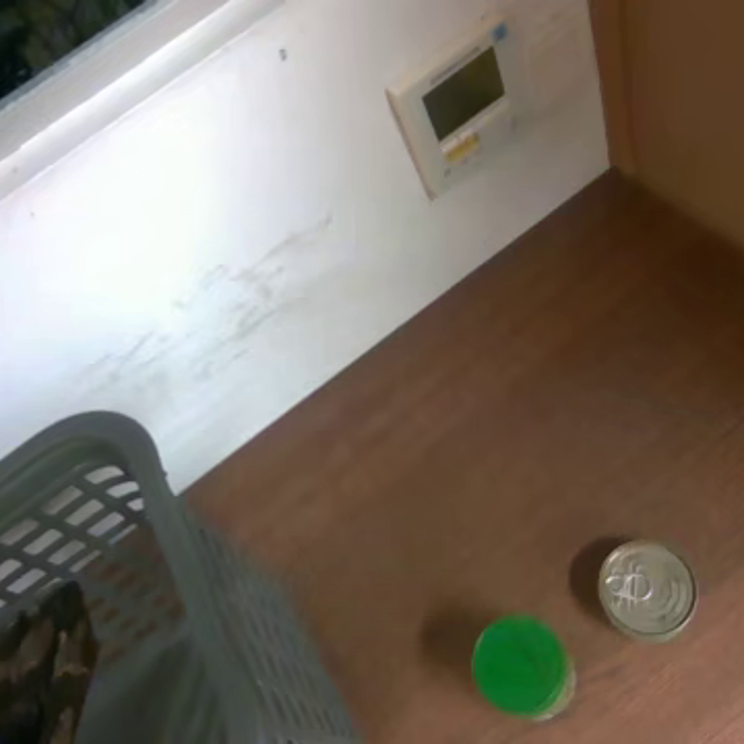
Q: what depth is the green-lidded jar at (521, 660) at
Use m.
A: 0.479 meters
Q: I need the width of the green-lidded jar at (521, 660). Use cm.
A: 7.6 centimeters
